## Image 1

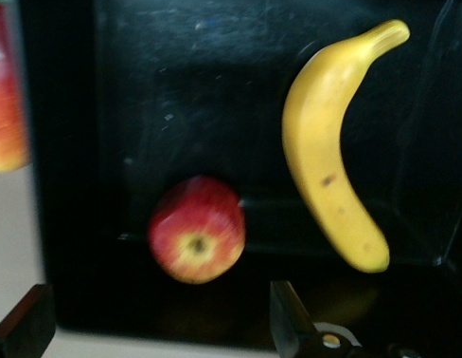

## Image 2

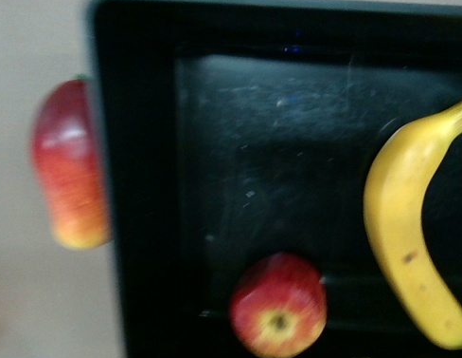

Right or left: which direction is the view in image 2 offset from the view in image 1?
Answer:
Left
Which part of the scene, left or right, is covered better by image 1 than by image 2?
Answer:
Right
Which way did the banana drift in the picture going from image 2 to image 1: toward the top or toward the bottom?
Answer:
Toward the top
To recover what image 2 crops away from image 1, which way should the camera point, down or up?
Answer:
Down
